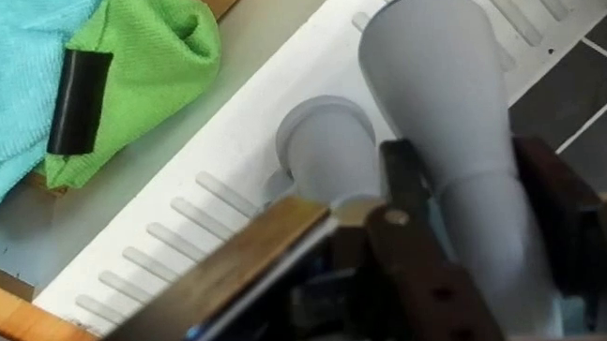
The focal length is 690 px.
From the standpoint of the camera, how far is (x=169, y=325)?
0.327 ft

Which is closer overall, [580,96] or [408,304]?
[408,304]

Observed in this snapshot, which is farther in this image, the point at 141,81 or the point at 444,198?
the point at 141,81

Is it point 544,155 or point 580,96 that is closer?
point 544,155

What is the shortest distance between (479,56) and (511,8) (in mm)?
170

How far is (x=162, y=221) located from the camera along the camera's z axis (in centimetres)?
35.7

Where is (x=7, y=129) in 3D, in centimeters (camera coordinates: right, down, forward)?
(-13.2, -1.9, 32.1)

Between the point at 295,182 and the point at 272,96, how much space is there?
0.043 metres

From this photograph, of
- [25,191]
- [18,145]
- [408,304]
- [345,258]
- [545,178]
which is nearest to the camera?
[408,304]

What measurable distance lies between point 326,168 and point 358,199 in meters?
0.038

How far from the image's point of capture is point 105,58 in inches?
12.71

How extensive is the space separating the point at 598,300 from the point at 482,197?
4.2 cm

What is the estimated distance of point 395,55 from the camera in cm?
18.1

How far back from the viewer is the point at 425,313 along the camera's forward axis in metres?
0.093

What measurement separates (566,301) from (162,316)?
0.273 feet

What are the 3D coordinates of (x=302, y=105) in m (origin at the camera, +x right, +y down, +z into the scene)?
(0.000, -0.032, 0.336)

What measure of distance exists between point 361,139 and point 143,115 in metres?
0.107

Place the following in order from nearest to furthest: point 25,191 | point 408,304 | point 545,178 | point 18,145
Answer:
point 408,304, point 545,178, point 18,145, point 25,191

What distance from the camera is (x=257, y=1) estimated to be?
38.2 cm

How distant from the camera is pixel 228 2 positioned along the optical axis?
40.5 centimetres

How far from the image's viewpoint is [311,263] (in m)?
0.118

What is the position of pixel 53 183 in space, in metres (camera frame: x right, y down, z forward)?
(-0.116, 0.005, 0.333)

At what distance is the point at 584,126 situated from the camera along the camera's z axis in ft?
1.033
